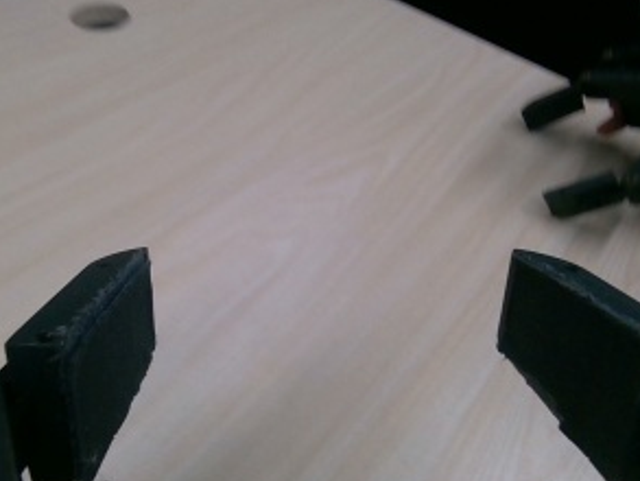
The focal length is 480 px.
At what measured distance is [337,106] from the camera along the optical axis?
0.371 m

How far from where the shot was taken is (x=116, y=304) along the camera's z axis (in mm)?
77

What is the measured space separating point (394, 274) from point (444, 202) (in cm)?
7.5

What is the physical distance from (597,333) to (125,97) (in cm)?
34.3

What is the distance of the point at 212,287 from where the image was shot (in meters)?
0.250

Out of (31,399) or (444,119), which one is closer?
(31,399)

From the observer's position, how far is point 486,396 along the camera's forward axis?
0.238 meters

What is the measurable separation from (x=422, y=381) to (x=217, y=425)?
0.334 feet

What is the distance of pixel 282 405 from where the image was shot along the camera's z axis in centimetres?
21.8

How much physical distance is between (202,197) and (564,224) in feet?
0.781

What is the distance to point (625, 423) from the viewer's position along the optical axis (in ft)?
0.236

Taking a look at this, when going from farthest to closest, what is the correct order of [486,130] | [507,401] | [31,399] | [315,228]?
[486,130], [315,228], [507,401], [31,399]

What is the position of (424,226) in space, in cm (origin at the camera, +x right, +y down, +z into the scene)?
(6.5, -0.9, 30.4)

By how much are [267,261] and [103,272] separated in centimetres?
18.4

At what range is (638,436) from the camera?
0.071 metres

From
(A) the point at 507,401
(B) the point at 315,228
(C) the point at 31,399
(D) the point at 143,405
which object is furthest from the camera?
(B) the point at 315,228

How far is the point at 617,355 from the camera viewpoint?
74mm

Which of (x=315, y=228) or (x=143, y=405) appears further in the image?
(x=315, y=228)

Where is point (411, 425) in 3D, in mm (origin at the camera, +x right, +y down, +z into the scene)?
(42, 86, 223)

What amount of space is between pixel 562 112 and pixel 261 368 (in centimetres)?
30.2

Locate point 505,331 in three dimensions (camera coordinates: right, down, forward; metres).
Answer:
(0.038, 0.019, 0.100)

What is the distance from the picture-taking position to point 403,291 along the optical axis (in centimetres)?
27.0

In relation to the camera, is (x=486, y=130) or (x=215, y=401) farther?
(x=486, y=130)
